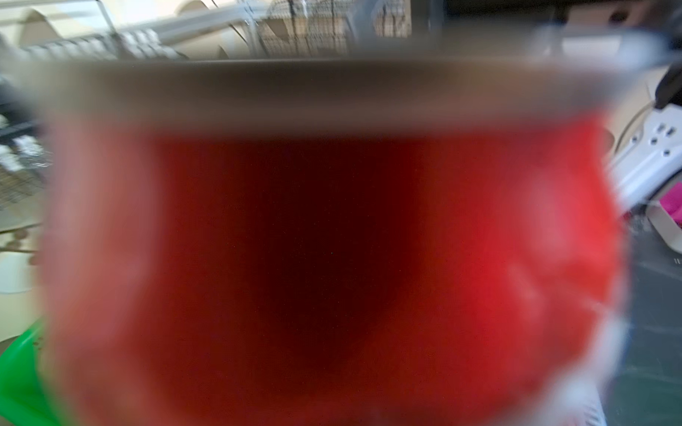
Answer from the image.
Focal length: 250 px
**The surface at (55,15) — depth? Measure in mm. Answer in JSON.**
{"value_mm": 368}

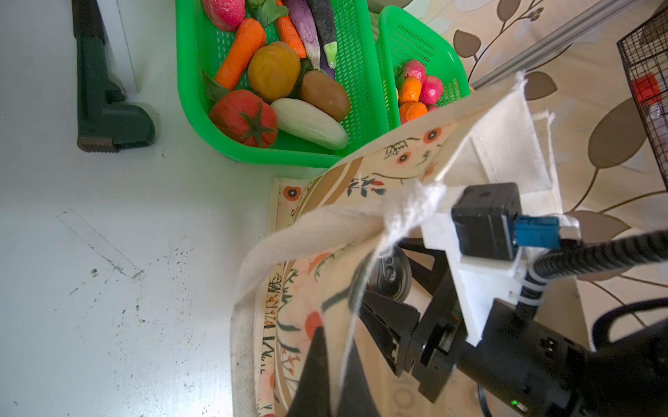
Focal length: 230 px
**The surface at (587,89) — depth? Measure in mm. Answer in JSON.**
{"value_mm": 546}

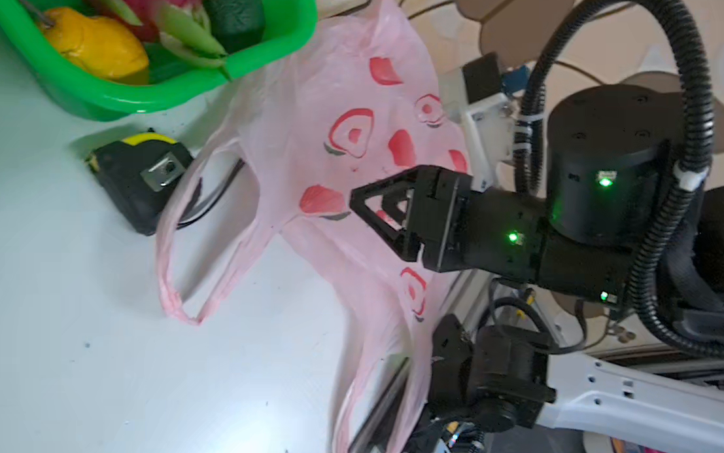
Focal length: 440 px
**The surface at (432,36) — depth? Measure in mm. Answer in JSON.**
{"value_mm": 650}

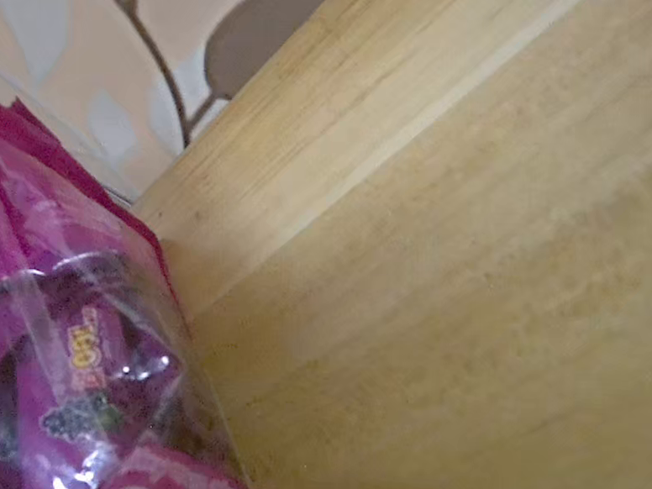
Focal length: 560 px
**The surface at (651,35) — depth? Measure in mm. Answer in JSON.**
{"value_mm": 117}

